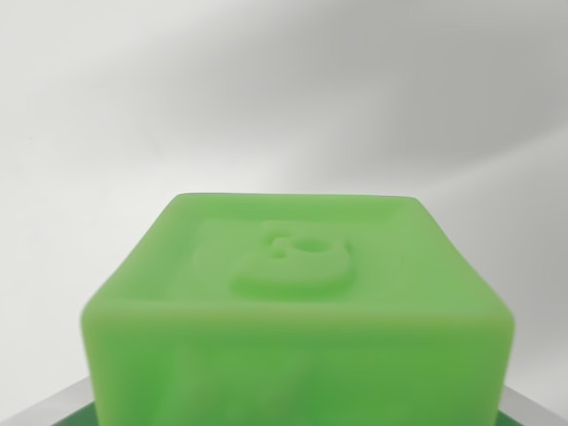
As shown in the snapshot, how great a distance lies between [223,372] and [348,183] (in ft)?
0.541

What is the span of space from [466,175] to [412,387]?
0.169m

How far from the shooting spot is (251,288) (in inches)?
3.00

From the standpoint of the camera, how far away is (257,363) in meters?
0.073

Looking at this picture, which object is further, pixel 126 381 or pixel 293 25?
pixel 293 25

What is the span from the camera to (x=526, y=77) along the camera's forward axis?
0.695 feet

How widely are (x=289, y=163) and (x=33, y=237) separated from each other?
12.7cm

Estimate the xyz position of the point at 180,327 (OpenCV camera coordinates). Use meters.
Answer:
(-0.015, 0.016, 0.071)

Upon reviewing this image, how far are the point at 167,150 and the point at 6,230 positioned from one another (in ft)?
0.288

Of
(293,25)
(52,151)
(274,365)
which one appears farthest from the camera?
(52,151)

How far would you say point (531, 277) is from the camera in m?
0.238

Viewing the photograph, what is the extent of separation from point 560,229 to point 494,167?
4.5cm

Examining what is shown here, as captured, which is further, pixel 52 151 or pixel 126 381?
pixel 52 151

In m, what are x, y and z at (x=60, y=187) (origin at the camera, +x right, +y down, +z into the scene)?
(-0.103, -0.012, 0.236)

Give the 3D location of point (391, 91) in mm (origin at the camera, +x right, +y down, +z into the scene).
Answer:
(47, -53, 216)

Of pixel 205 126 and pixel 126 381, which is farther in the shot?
pixel 205 126

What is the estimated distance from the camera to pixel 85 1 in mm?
213

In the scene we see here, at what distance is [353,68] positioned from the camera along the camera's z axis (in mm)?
215

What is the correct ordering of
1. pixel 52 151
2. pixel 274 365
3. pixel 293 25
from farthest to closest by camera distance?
pixel 52 151, pixel 293 25, pixel 274 365

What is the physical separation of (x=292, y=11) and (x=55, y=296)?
0.577ft

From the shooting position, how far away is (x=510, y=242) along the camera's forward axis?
0.233m

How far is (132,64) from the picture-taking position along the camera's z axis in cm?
21.9

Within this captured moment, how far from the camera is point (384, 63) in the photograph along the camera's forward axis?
0.213 meters
